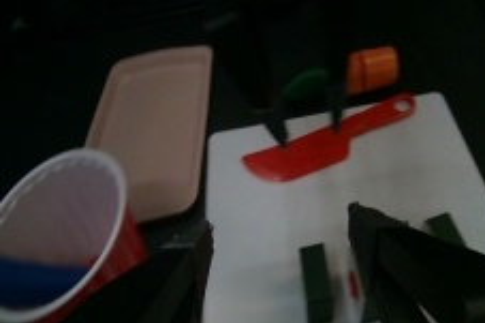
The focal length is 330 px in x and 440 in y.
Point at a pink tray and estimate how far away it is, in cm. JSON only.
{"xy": [152, 110], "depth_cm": 37.7}
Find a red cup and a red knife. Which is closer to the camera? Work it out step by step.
Red cup: pixel (71, 210), depth: about 23.8 cm
Red knife: pixel (321, 148), depth: about 31.7 cm
Comparison: 23.8 < 31.7
Answer: red cup
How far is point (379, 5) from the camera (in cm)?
41.7
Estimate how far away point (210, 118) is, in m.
0.360
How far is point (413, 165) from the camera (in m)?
0.297
